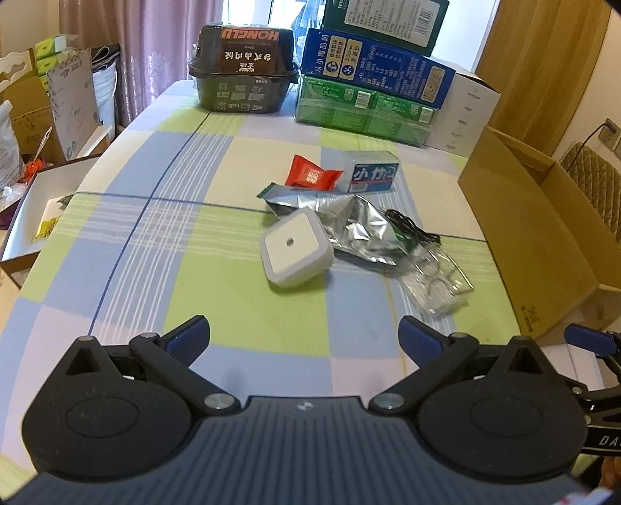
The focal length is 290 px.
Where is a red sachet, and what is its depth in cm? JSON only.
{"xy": [305, 174], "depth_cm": 35.0}
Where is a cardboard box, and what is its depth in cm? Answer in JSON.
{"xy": [354, 60], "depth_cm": 39.6}
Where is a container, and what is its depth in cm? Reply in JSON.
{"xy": [244, 69], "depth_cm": 40.2}
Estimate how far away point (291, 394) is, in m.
0.20
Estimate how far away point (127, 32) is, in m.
0.84
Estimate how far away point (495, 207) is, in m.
0.35
